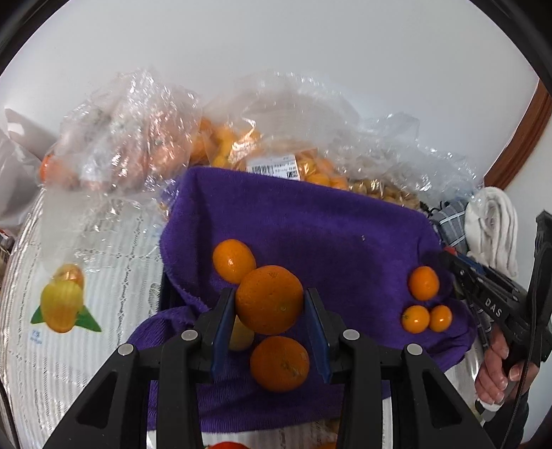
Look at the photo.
what is distance of the spot at x=354, y=285 to the camera
=> About 20.3 centimetres.
What depth does the camera see the spot at x=198, y=181 at?
=> About 19.1 centimetres.
For the spot at x=226, y=255 and the spot at x=274, y=176, which is farther from the camera?
=> The spot at x=274, y=176.
distance camera the spot at x=327, y=240
=> About 22.7 centimetres.
how much farther is the spot at x=415, y=267 compared to the spot at x=234, y=423
=> About 16.4 centimetres.
